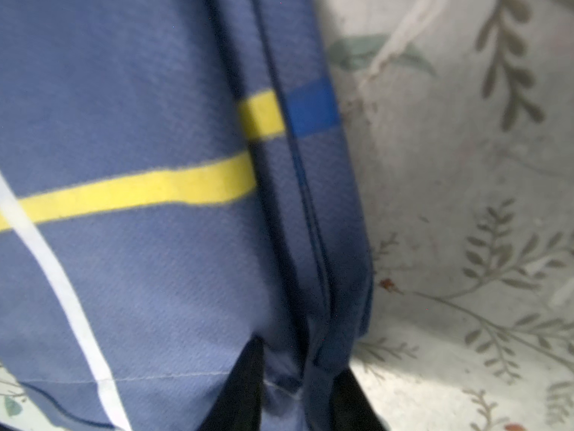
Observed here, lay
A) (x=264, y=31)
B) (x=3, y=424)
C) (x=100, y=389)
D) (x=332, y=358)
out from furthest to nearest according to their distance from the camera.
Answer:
(x=3, y=424) > (x=100, y=389) > (x=332, y=358) > (x=264, y=31)

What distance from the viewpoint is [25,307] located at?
0.11 metres

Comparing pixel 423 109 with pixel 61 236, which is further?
pixel 61 236

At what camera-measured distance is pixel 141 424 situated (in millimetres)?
134

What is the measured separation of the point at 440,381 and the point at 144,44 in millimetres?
130

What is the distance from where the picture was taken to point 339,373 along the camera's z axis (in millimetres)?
75

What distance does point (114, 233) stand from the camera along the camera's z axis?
0.08m

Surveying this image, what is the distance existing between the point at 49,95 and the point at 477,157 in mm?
109

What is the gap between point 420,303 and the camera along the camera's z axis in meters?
0.08

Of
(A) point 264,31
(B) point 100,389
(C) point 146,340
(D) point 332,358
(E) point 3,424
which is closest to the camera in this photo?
(A) point 264,31

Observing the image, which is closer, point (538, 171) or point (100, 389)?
point (538, 171)

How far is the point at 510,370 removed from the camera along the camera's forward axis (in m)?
0.08

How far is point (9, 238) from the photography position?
9.3 cm

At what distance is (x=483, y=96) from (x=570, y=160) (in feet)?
0.08

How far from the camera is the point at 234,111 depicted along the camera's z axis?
61 mm

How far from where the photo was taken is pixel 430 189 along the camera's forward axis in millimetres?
67

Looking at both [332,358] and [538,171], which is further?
[332,358]

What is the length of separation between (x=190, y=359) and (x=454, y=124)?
0.11 meters

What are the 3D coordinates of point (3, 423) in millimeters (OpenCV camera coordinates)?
(-222, 152, 209)

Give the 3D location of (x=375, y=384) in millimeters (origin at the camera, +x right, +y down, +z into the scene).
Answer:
(35, 62, 100)

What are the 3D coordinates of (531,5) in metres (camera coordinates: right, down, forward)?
(0.050, -0.039, 0.049)

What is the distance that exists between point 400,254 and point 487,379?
5.5 centimetres

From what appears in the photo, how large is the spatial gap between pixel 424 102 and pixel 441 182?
0.065 ft
